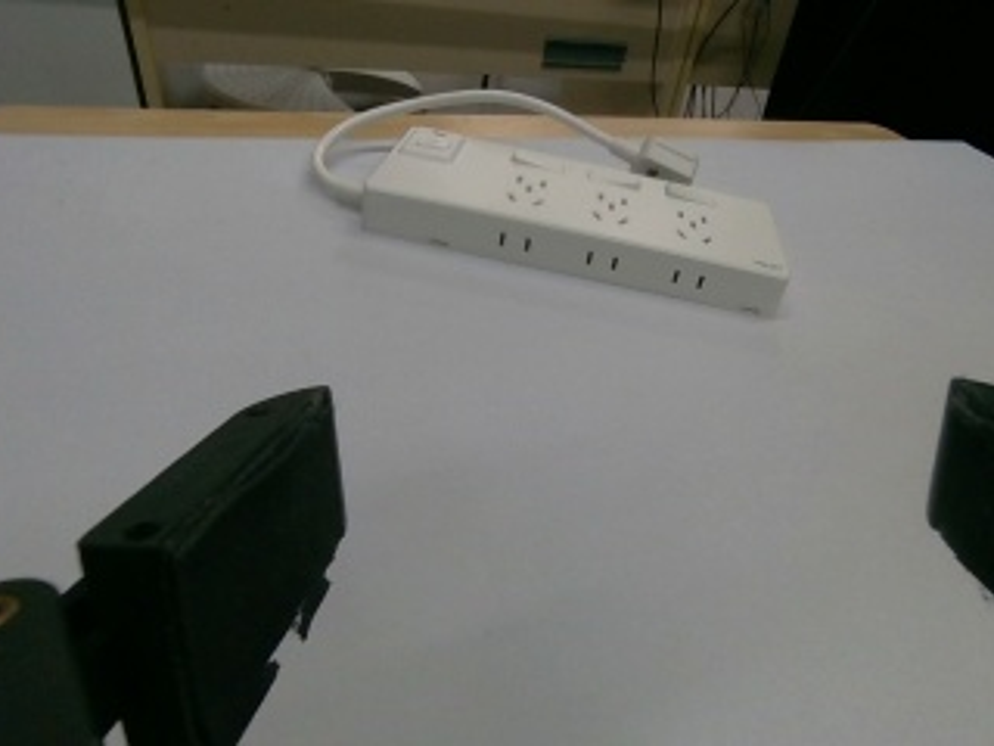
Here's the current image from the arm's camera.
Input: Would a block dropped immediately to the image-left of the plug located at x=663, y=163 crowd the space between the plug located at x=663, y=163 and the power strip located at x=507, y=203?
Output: yes
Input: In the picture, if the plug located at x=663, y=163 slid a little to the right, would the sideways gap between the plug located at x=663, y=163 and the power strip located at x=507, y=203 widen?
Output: yes
